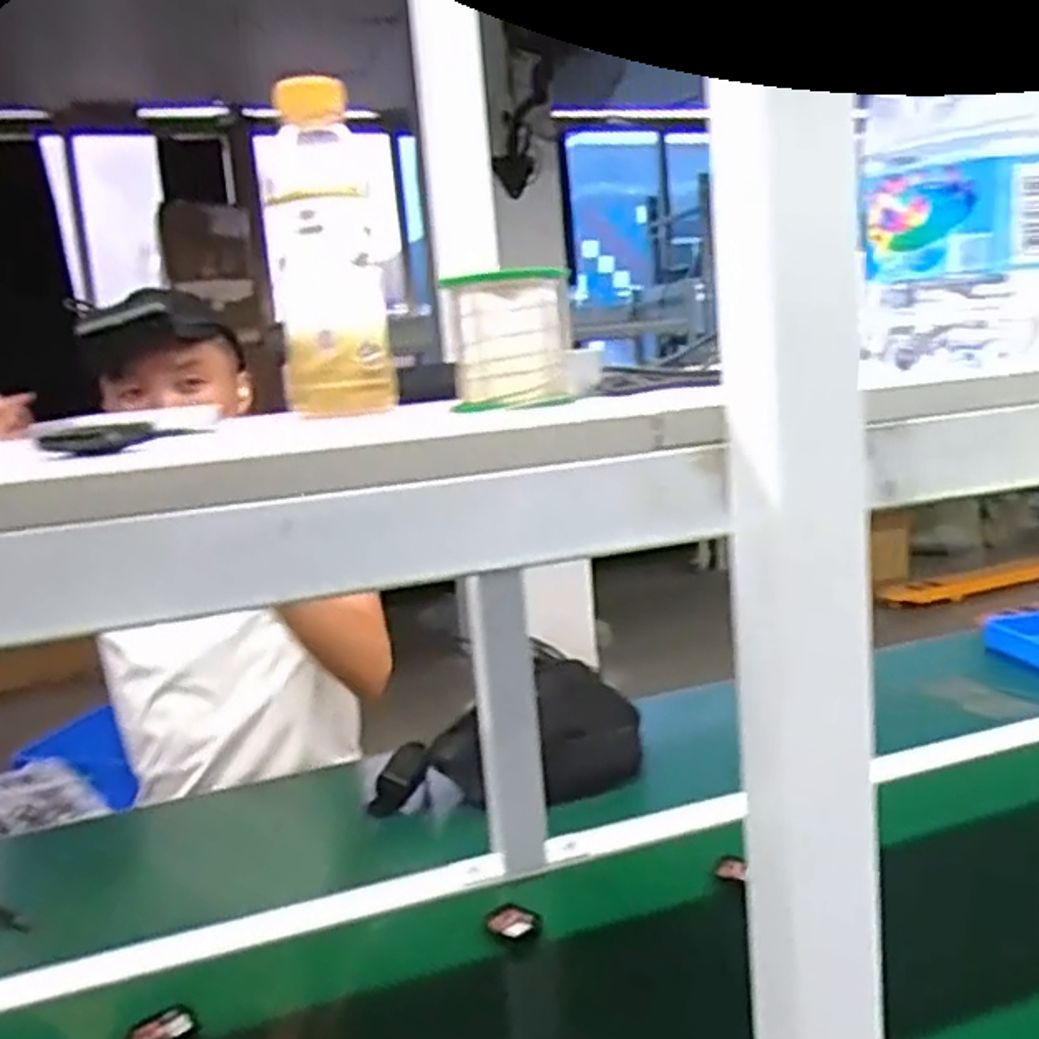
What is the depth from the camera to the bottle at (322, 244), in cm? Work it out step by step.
Edges: (304, 74), (346, 417)
Physical size parallel to the image plane ≈ 21.4 cm
Size in the image = √((346 - 304)² + (417 - 74)²) = 346 px
Focal length ≈ 970 px
Distance from the camera = focal length · physical size / size in the image = 970 · 21.4 / 346 = 60.0 cm
